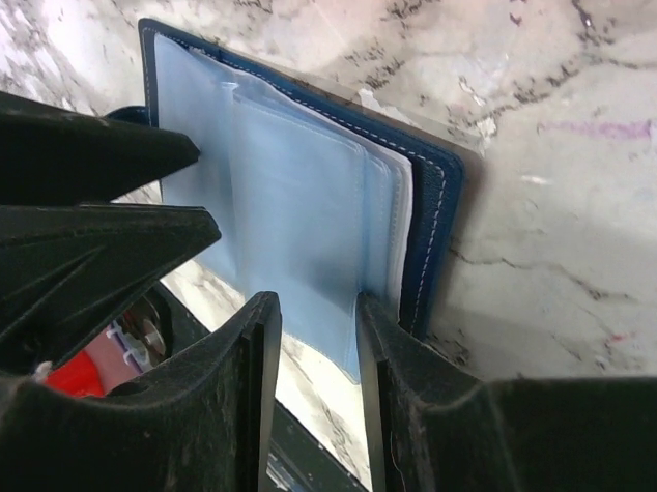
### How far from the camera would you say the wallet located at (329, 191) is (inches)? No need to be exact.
5 inches

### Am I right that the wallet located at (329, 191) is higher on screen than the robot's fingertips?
yes

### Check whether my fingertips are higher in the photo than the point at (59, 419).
yes

